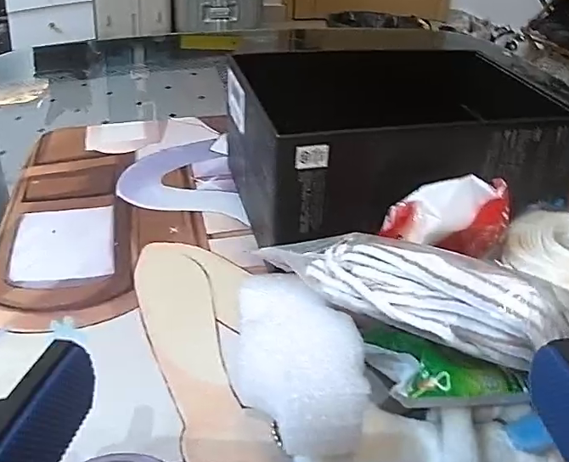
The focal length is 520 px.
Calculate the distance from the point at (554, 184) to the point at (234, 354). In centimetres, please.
around 19.1 centimetres

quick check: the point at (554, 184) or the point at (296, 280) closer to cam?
the point at (296, 280)

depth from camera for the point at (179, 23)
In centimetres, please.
around 185.3 centimetres

